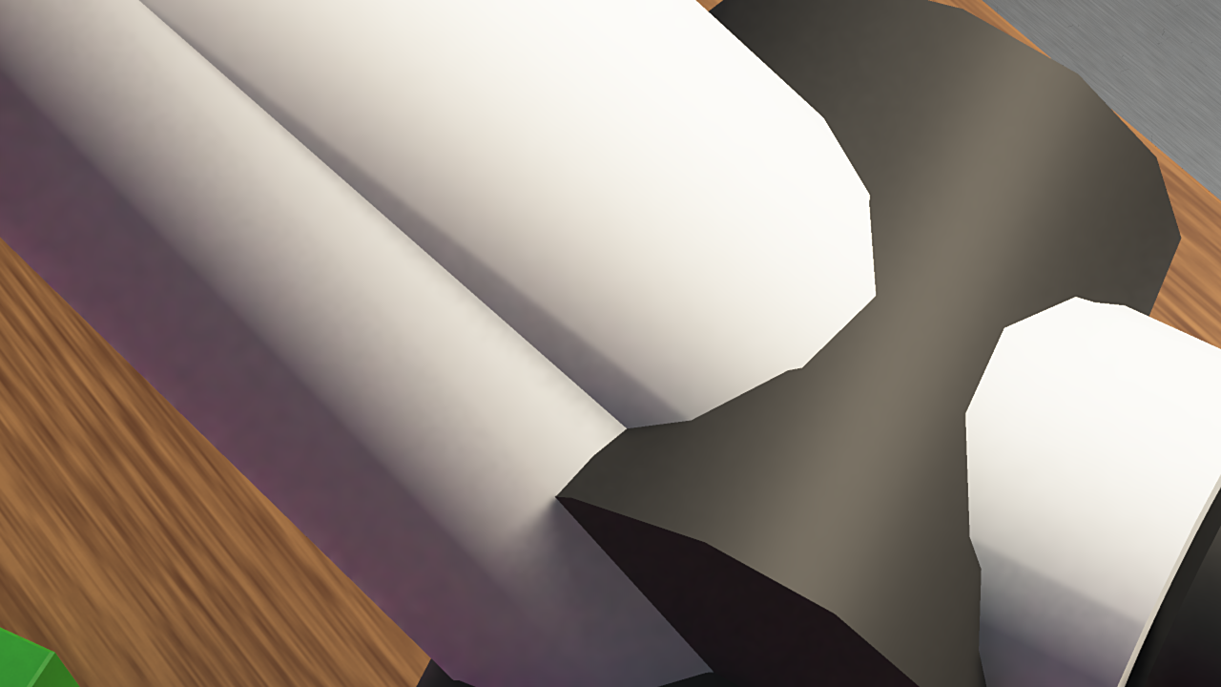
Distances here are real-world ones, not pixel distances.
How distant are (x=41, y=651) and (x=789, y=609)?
335 mm

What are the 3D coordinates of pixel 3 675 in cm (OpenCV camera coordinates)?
(-15.5, 8.5, 67.5)

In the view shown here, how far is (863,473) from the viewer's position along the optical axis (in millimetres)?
396

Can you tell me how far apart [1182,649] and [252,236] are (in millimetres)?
157

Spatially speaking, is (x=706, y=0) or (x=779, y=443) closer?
(x=779, y=443)

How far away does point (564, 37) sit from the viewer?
36.4 centimetres

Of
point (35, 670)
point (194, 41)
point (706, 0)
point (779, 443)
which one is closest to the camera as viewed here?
point (194, 41)

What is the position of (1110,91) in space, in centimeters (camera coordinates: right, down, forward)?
(35.1, -17.7, 185.2)

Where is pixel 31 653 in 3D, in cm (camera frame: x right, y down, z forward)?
(-14.8, 7.9, 67.7)

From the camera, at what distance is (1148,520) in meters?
0.399

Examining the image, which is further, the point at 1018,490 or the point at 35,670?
the point at 35,670

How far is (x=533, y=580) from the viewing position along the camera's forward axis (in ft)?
1.330

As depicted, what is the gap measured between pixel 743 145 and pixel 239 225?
80 mm

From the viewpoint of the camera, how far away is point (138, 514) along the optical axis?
0.724 m

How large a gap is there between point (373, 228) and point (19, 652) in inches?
13.80

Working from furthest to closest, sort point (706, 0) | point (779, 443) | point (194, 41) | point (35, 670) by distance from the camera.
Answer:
point (706, 0) > point (35, 670) > point (779, 443) > point (194, 41)

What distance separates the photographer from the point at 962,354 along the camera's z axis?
0.409 metres

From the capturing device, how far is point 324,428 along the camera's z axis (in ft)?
1.249

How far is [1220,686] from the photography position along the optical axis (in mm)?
404

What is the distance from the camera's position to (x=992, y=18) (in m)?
0.775

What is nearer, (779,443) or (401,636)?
(779,443)

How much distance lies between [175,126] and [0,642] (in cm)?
36.7

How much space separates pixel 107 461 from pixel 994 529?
386mm
